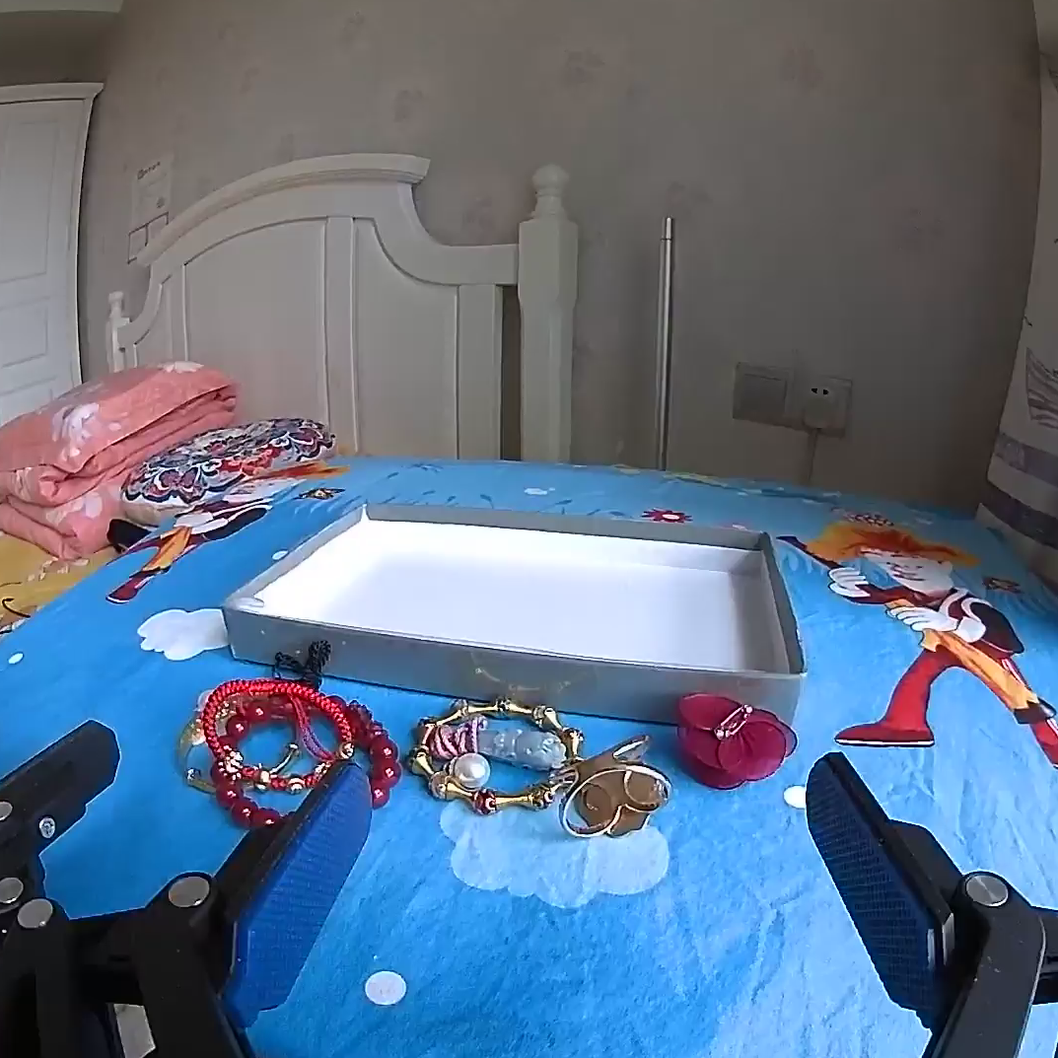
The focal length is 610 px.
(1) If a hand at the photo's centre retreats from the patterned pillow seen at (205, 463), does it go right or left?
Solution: Right.
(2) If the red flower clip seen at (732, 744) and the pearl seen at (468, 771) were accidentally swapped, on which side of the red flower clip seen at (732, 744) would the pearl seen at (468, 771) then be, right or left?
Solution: Right.
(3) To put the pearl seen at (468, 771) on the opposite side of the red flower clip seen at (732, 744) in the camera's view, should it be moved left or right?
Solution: Right.
